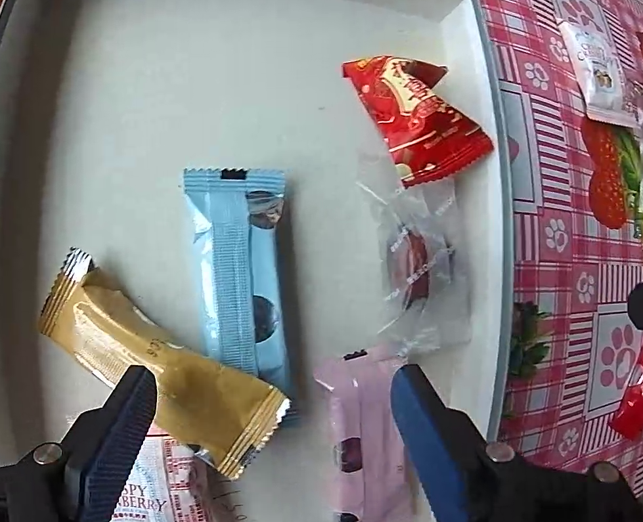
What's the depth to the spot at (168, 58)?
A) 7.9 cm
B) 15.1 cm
B) 15.1 cm
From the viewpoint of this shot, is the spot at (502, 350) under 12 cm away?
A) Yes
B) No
B) No
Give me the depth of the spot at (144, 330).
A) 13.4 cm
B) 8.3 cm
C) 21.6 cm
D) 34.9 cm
A) 13.4 cm
